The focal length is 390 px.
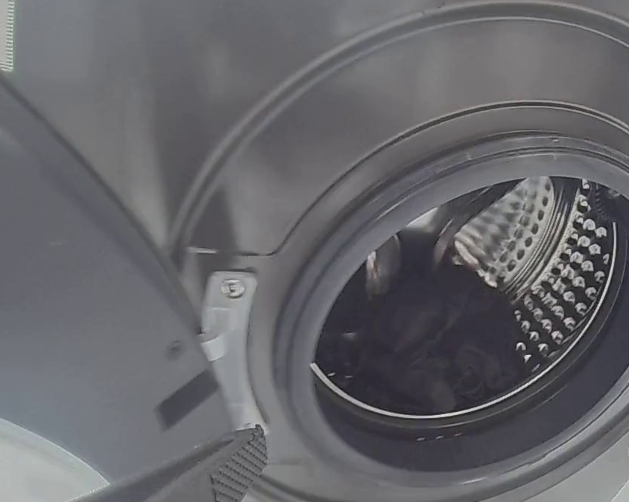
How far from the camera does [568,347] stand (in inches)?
13.53

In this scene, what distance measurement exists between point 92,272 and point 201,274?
0.09m

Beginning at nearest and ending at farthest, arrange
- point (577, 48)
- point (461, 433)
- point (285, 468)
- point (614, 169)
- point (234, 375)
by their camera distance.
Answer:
point (577, 48), point (614, 169), point (234, 375), point (285, 468), point (461, 433)

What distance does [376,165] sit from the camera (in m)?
0.18

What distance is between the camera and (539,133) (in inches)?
6.70

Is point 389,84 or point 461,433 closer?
point 389,84

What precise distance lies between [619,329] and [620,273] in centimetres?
5.6

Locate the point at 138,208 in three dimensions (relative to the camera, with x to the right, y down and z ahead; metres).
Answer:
(-0.083, -0.019, 0.184)

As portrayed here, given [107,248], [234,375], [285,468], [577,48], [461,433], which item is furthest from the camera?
[461,433]

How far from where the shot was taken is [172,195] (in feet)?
0.59

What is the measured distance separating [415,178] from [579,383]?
0.30m

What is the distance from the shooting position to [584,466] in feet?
1.07

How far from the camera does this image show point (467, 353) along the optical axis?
1.392 feet

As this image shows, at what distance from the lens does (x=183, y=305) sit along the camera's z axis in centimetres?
16.1

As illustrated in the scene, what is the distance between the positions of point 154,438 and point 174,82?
5.65 inches

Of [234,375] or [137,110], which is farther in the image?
[234,375]

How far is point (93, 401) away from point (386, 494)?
28.3cm

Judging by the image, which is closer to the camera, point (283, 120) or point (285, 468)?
point (283, 120)

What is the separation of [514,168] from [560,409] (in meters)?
0.28

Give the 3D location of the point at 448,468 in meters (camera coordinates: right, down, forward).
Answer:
(0.112, 0.205, 0.321)

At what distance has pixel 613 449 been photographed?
323 millimetres

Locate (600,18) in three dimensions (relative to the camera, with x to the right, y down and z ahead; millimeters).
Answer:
(129, -115, 134)

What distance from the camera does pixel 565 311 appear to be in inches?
14.02
